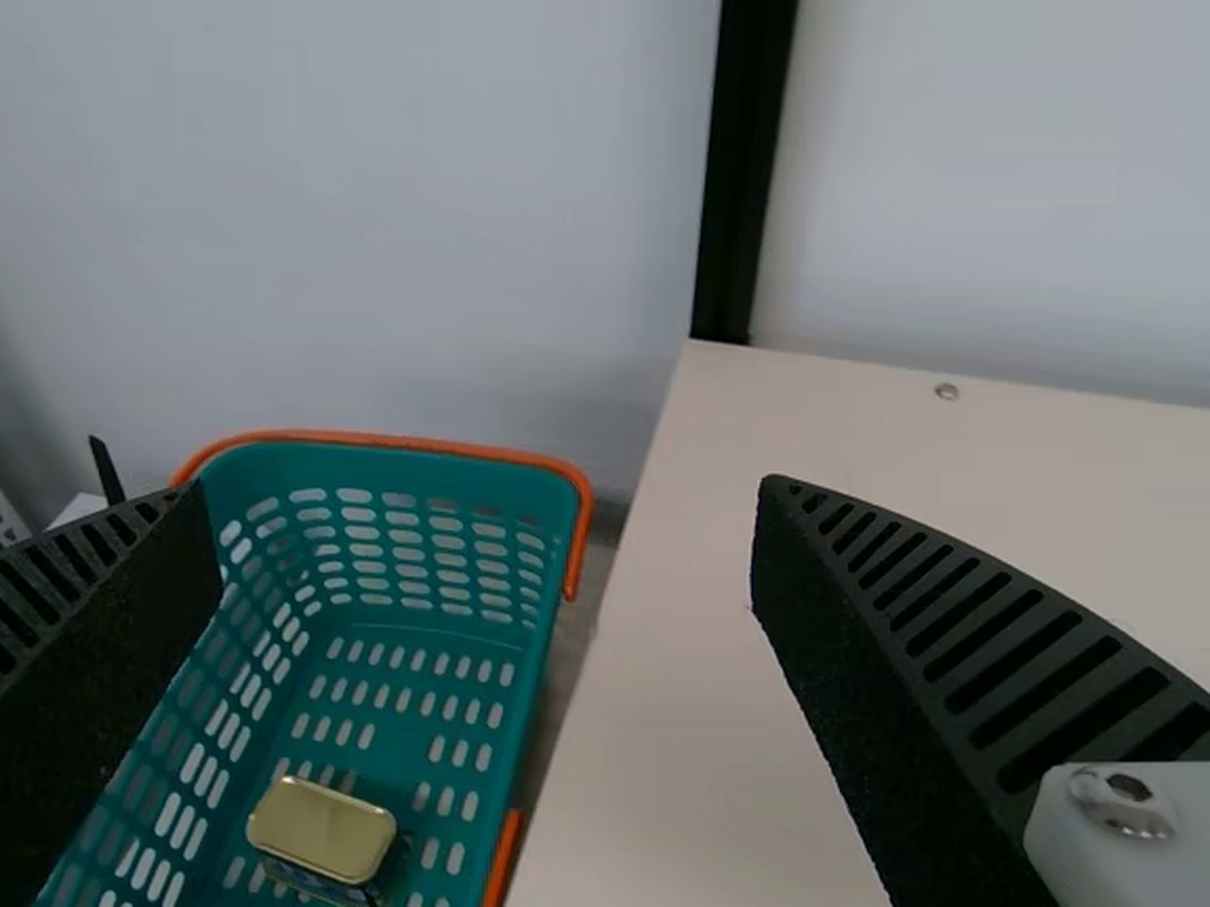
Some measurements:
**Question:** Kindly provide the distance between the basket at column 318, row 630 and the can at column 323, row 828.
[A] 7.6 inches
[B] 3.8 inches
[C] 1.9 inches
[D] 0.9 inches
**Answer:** [A] 7.6 inches

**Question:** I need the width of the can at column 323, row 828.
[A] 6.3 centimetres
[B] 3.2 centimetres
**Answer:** [A] 6.3 centimetres

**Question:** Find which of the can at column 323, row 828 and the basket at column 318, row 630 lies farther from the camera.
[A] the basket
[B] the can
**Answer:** [A] the basket

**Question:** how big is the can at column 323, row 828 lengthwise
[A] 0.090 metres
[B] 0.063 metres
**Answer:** [A] 0.090 metres

